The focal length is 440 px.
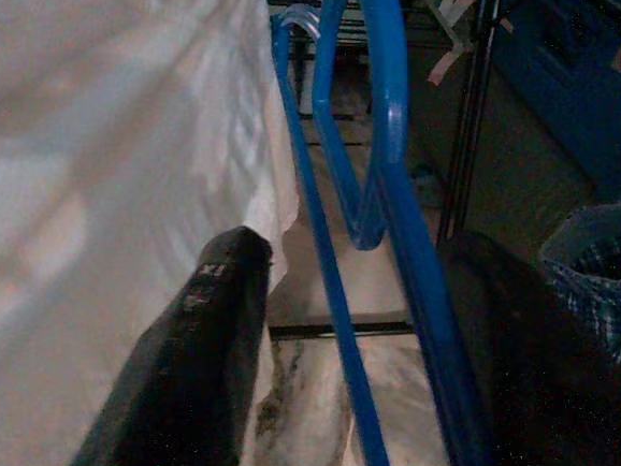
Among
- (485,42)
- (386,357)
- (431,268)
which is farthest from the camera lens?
(386,357)

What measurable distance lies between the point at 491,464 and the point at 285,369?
2.545ft

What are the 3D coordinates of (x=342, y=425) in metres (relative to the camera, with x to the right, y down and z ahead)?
(0.054, 0.329, 0.746)

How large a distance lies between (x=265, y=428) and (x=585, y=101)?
27.48 inches

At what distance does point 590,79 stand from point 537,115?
4.34 inches

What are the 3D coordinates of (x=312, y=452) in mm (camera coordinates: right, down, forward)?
(3, 359, 715)

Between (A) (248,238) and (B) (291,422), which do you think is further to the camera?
(B) (291,422)

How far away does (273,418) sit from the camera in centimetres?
74.8

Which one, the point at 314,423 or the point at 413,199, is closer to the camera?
the point at 413,199

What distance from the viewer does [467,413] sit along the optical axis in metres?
0.07

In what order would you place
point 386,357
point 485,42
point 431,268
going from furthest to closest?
1. point 386,357
2. point 485,42
3. point 431,268

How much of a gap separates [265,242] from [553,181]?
26.55 inches

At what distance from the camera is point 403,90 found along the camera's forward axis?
0.12 metres

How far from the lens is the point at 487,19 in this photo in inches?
24.38

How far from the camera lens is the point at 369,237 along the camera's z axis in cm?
13.7

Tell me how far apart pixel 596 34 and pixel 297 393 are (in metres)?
0.71

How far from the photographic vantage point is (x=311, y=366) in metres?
0.81

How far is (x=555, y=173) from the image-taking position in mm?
648

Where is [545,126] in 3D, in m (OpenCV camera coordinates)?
(0.365, -0.167, 0.669)

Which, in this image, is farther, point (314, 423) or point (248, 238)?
point (314, 423)

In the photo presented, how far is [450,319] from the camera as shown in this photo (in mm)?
84

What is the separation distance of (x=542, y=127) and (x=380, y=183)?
0.68 m

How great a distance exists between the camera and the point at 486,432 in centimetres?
6.8
